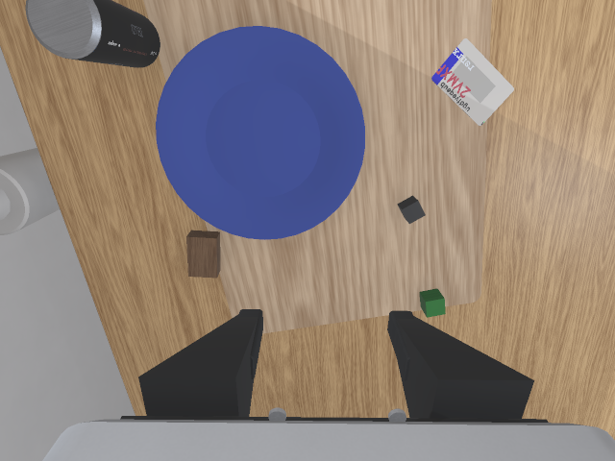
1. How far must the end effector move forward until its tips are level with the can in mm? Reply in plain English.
The along-axis distance from the fingertips to the can works out to 168 millimeters.
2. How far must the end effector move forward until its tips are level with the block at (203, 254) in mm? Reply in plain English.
The along-axis distance from the fingertips to the block at (203, 254) works out to 277 millimeters.
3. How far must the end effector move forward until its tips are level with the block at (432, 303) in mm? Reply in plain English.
The along-axis distance from the fingertips to the block at (432, 303) works out to 282 millimeters.
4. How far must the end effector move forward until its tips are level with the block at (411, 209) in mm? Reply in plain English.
The along-axis distance from the fingertips to the block at (411, 209) works out to 286 millimeters.
